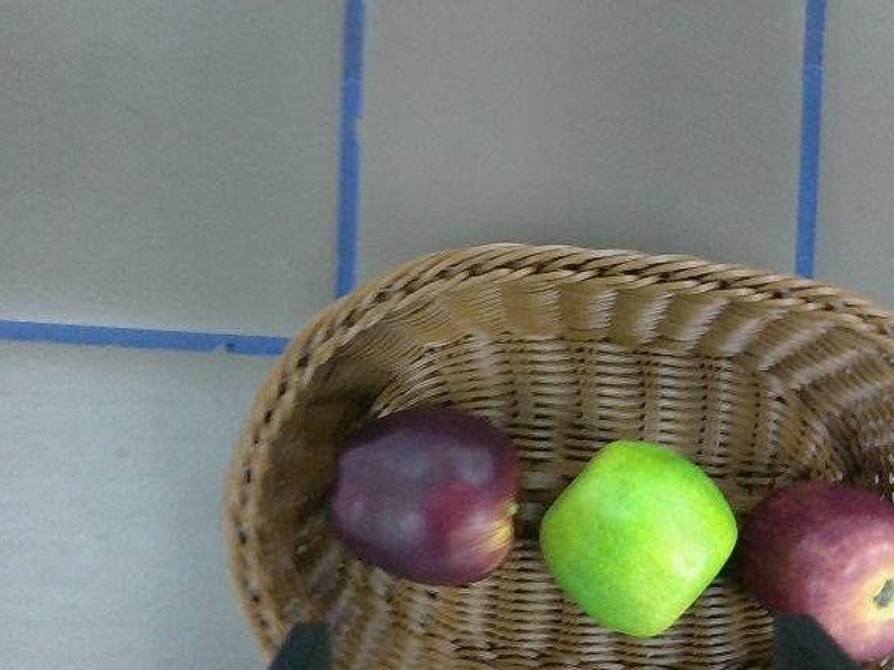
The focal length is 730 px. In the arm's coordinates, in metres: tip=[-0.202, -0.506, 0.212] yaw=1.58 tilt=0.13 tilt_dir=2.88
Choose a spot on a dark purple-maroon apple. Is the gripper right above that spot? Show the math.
Dark purple-maroon apple: at (425, 477)
Going straight down, the gripper lands at: (511, 519)
Gap right in the picture ≈ -0.035 m
Gap up in the picture ≈ 0.019 m
Picture right, in the arm's axes = (cos(yaw), sin(yaw)) = (cos(1.58), sin(1.58)) = (-0.009, 1.000)
Picture up, in the arm's axes = (-sin(yaw), cos(yaw)) = (-1.000, -0.009)
Move = gap right × picture right + gap up × picture up = -0.035 × (-0.009, 1.000) + 0.019 × (-1.000, -0.009) = (-0.019, -0.035) m
New position = tip + move = (-0.202, -0.506) + (-0.019, -0.035) = (-0.221, -0.541) m
Length of the move = √((-0.019)² + (-0.035)²) = 0.040 m
Lined up (within 0.02 m)? 0.040 ≥ 0.02, so no
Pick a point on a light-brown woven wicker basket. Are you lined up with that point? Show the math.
Light-brown woven wicker basket: at (777, 378)
Going straight down, the gripper lands at: (511, 519)
Gap right in the picture ≈ 0.138 m
Gap up in the picture ≈ 0.057 m
Picture right, in the arm's axes = (cos(yaw), sin(yaw)) = (cos(1.58), sin(1.58)) = (-0.009, 1.000)
Picture up, in the arm's axes = (-sin(yaw), cos(yaw)) = (-1.000, -0.009)
Move = gap right × picture right + gap up × picture up = 0.138 × (-0.009, 1.000) + 0.057 × (-1.000, -0.009) = (-0.058, 0.137) m
New position = tip + move = (-0.202, -0.506) + (-0.058, 0.137) = (-0.260, -0.369) m
Length of the move = √((-0.058)² + 0.137²) = 0.149 m
Lined up (within 0.02 m)? 0.149 ≥ 0.02, so no
